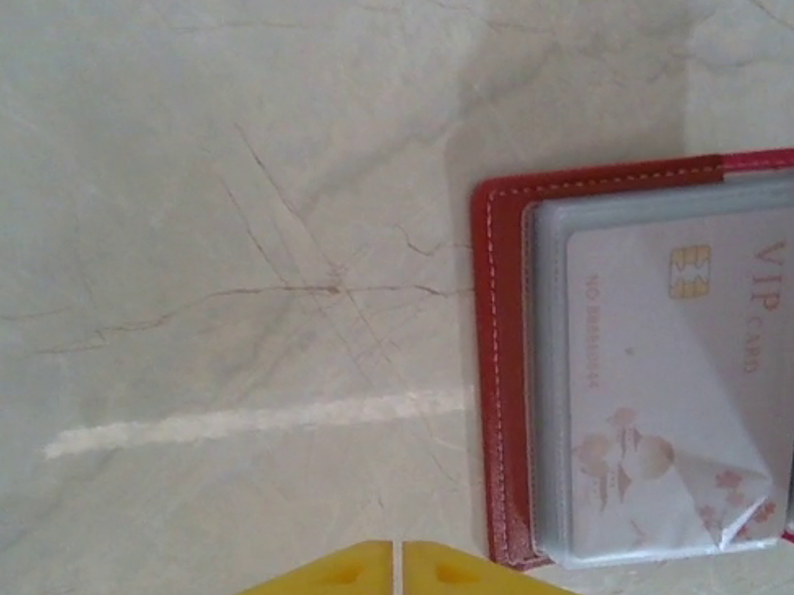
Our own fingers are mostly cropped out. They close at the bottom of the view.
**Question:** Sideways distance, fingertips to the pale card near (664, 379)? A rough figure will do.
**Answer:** Right by 6cm

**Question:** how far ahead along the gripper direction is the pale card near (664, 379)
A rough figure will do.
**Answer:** 6cm

